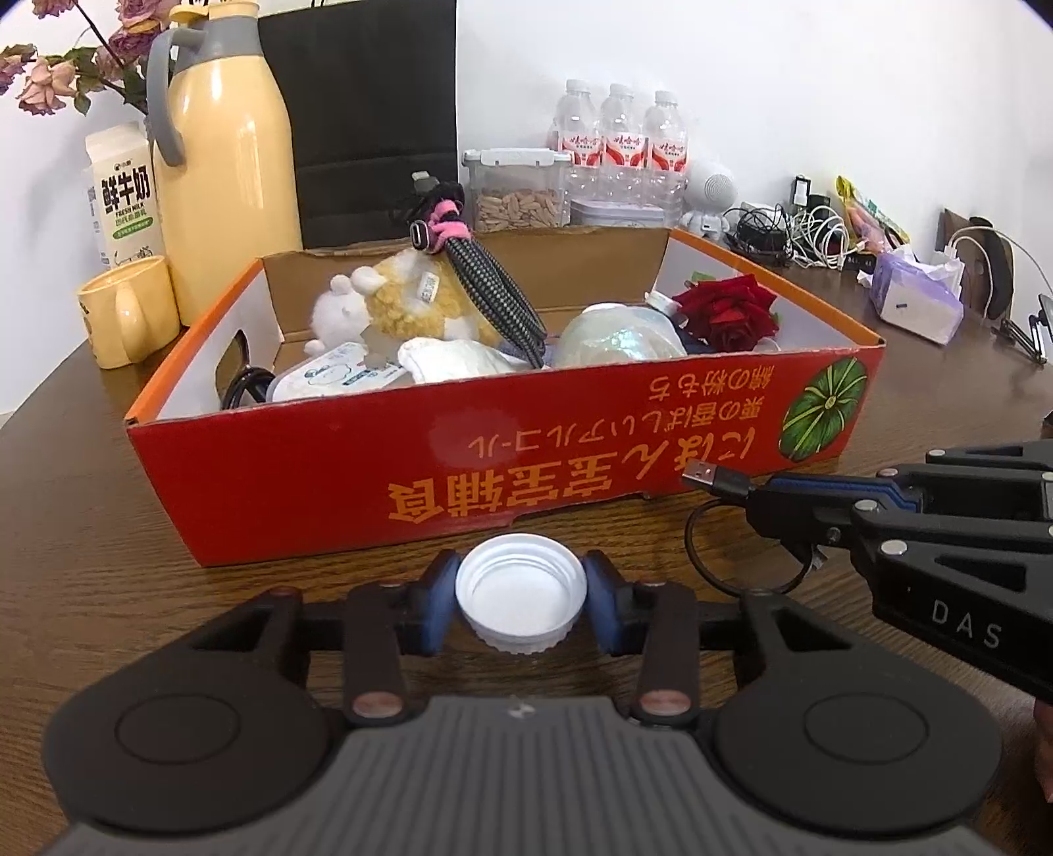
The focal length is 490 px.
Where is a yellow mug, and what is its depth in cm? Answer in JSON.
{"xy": [129, 310], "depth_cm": 28.3}
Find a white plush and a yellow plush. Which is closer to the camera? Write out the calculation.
White plush: at (341, 316), depth ≈ 26.7 cm
Yellow plush: at (414, 295), depth ≈ 20.4 cm
Compare the depths: 20.4 < 26.7
Closer to the camera: yellow plush
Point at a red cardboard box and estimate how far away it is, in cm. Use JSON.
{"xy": [462, 455], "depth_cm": 16.4}
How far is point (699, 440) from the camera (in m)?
0.192
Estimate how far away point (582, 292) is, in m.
0.387
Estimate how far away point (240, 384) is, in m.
0.215
